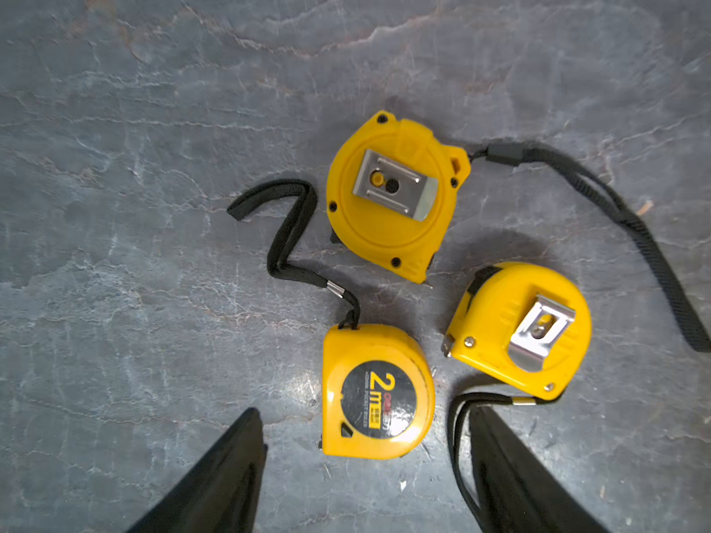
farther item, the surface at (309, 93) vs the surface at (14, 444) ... The surface at (14, 444).
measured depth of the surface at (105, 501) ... 18.6cm.
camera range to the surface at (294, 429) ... 17.3cm.
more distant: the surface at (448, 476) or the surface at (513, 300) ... The surface at (448, 476).
